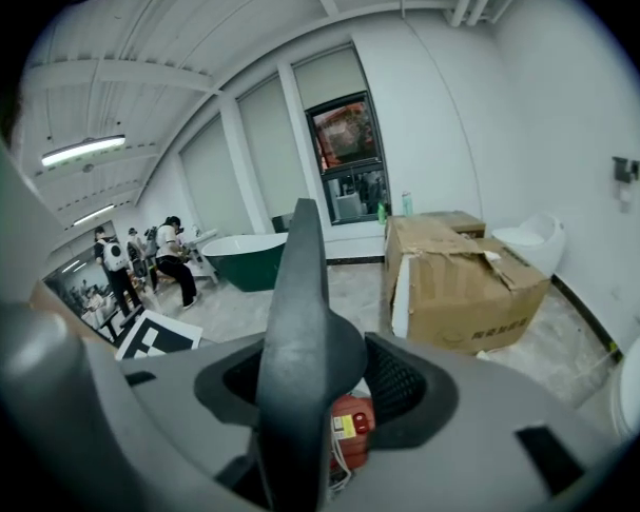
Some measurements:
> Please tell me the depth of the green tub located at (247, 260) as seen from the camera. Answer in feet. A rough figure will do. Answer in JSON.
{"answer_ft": 5}
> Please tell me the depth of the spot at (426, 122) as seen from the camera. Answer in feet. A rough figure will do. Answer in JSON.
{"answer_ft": 3}
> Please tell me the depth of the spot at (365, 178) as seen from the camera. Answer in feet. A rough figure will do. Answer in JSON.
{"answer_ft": 5}
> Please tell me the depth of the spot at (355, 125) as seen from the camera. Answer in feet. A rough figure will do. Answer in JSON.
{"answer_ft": 5}
